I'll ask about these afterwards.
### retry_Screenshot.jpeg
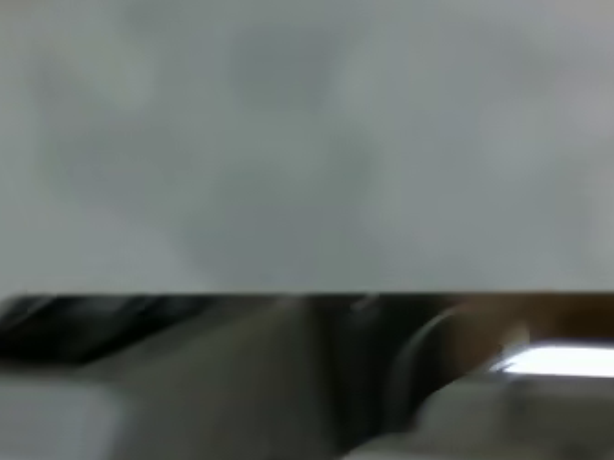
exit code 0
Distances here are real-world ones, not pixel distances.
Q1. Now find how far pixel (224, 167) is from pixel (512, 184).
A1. 0.125 m

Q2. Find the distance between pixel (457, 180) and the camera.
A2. 0.417 m

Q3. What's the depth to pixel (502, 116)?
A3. 0.403 m

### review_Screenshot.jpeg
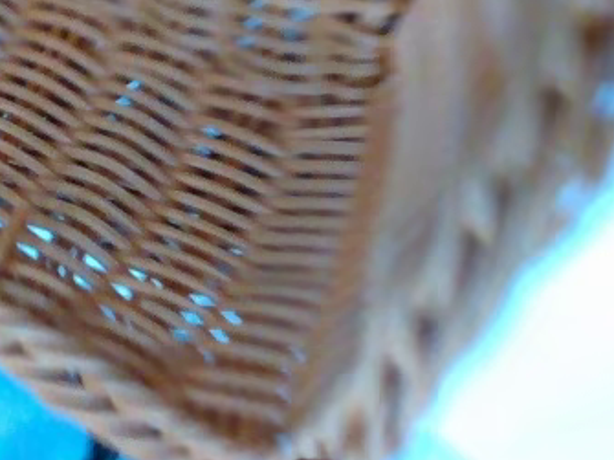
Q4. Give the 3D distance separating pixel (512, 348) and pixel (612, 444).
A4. 0.046 m

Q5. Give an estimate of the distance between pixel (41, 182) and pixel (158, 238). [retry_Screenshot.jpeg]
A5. 0.076 m

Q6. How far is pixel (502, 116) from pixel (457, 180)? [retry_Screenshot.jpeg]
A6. 0.029 m

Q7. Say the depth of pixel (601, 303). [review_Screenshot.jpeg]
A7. 0.346 m

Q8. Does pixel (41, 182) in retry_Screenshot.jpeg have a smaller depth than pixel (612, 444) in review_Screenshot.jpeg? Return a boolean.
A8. false

